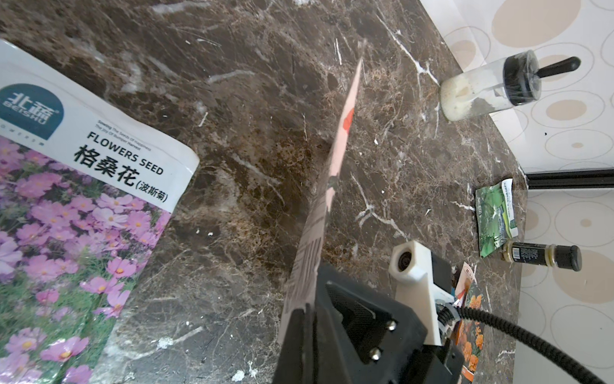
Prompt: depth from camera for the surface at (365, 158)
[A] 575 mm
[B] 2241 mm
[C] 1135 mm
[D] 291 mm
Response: D

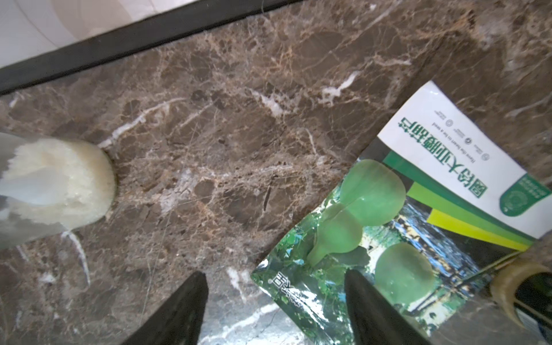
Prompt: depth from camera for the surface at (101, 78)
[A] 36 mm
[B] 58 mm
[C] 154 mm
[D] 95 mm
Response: C

